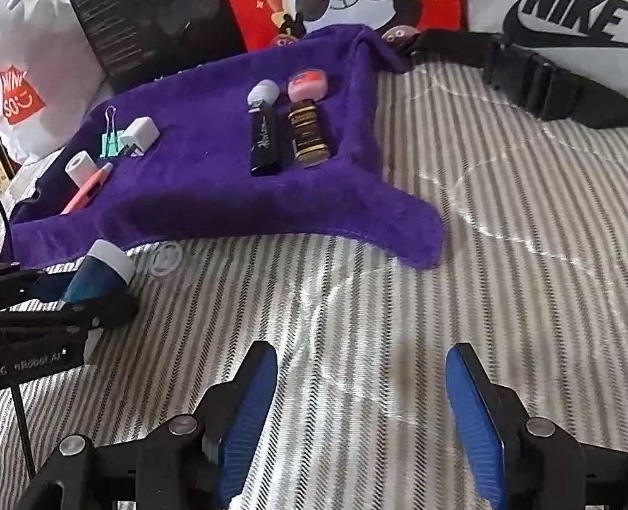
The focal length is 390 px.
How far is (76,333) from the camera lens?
16.1 centimetres

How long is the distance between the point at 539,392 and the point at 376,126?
0.214 m

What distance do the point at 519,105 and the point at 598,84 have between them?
6.7cm

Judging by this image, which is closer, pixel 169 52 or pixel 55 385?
pixel 55 385

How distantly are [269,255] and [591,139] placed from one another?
0.237 metres

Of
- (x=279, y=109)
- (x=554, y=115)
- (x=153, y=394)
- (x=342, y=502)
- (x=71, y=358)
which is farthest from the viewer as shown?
(x=279, y=109)

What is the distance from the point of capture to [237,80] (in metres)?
0.359

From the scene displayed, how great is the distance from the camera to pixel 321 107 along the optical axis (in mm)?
304

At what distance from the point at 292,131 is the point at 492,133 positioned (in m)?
0.145

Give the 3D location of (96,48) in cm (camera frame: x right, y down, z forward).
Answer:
(-29.0, -26.0, 39.2)

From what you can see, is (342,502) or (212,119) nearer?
(342,502)

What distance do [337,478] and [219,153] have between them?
0.251m

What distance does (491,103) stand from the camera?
0.872 feet

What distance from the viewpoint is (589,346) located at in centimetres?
13.9

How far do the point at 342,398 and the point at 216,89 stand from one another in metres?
0.332

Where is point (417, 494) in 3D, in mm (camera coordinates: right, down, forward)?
(38, 95, 128)

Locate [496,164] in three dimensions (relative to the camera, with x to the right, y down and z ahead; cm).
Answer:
(11.5, -5.8, 22.2)

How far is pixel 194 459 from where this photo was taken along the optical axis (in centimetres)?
6.9

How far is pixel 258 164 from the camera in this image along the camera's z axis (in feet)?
0.849

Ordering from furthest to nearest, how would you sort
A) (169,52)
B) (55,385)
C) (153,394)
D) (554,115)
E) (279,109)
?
(169,52) → (279,109) → (554,115) → (55,385) → (153,394)

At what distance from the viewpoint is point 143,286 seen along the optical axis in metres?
0.241

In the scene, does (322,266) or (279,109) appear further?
(279,109)

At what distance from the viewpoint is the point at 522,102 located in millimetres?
246
